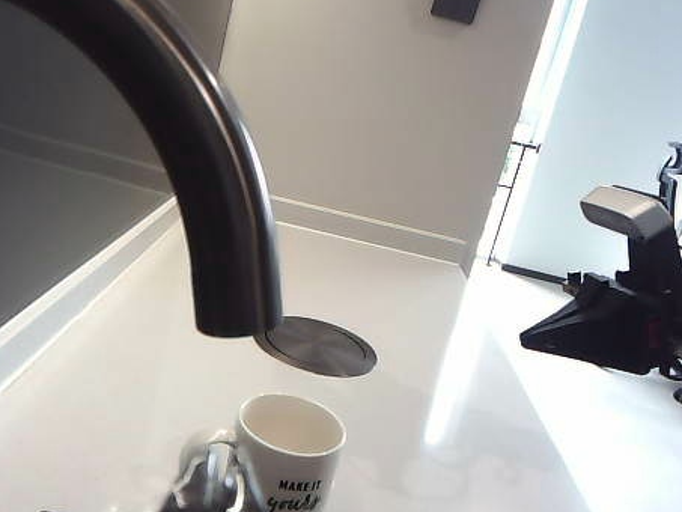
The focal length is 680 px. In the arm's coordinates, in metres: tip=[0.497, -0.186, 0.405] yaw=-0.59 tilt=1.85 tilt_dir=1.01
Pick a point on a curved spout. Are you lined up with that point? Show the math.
Curved spout: pixel (95, 38)
Spot straight below the gripper: below the picture
Gap right in the picture: about -0.044 m
Gap up in the picture: about 0.084 m
Picture right, in the arm's axes = (cos(yaw), sin(yaw)) = (cos(-0.59), sin(-0.59)) = (0.831, -0.556)
Picture up, in the arm's axes = (-sin(yaw), cos(yaw)) = (0.556, 0.831)
Move = gap right * picture right + gap up * picture up = -0.044 * (0.831, -0.556) + 0.084 * (0.556, 0.831) = (0.010, 0.094) m
Target = tip + move = (0.497, -0.186) + (0.010, 0.094) = (0.507, -0.092) m
Length of the move = sqrt(0.010^2 + 0.094^2) = 0.095 m
Lined up (within 0.02 m)? 0.095 >= 0.02, so no
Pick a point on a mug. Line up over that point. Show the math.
Mug: pixel (289, 467)
Spot straight below the gripper: below the picture
Gap right in the picture: about 0.041 m
Gap up in the picture: about 0.363 m
Picture right, in the arm's axes = (cos(yaw), sin(yaw)) = (cos(-0.59), sin(-0.59)) = (0.831, -0.556)
Picture up, in the arm's axes = (-sin(yaw), cos(yaw)) = (0.556, 0.831)
Move = gap right * picture right + gap up * picture up = 0.041 * (0.831, -0.556) + 0.363 * (0.556, 0.831) = (0.236, 0.279) m
Target = tip + move = (0.497, -0.186) + (0.236, 0.279) = (0.733, 0.093) m
Length of the move = sqrt(0.236^2 + 0.279^2) = 0.365 m
Lined up before moving (within 0.02 m)? 0.365 >= 0.02, so no
